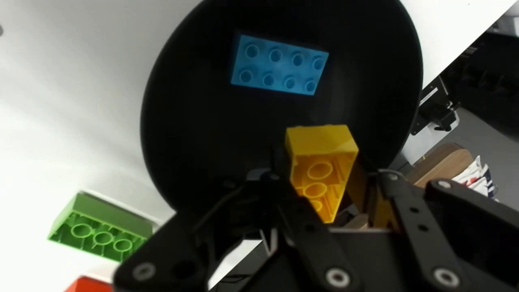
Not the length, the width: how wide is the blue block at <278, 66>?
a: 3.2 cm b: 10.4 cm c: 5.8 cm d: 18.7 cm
a
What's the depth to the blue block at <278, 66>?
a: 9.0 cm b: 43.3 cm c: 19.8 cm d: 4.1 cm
c
